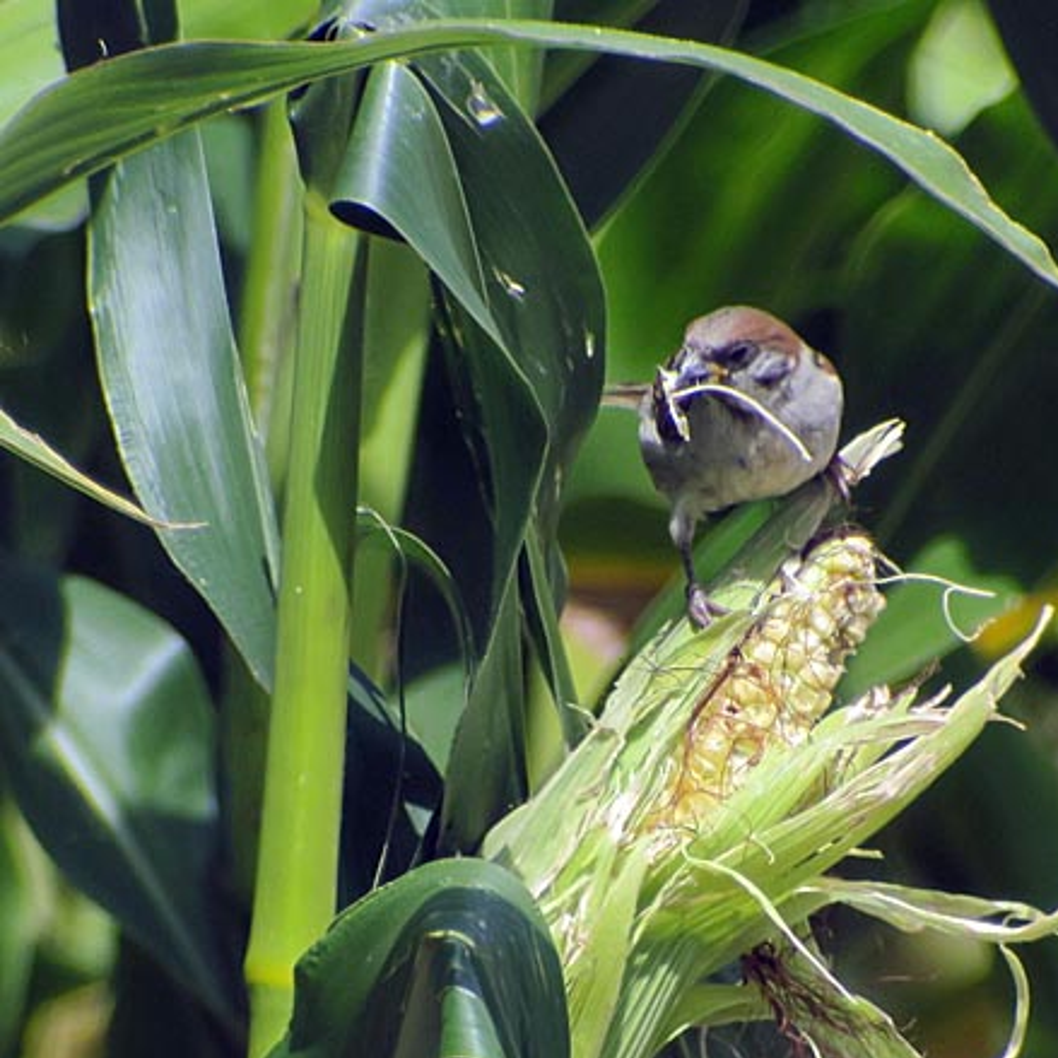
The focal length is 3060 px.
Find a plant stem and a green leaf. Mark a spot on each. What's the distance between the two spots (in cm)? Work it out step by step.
Plant stem: pixel (312, 630), depth: about 88.5 cm
Green leaf: pixel (181, 389), depth: about 94.2 cm
Difference in the image plane: about 8.9 cm
Depth difference = 94.2 - 88.5 = 5.7 cm
Total distance = sqrt(difference in the image plane^2 + depth difference^2) = sqrt(8.9^2 + 5.7^2) = 10.6 cm
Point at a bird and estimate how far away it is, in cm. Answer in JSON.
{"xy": [736, 425], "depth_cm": 101.9}
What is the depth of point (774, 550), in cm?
98.3
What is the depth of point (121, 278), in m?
0.949
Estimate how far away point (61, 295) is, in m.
1.199
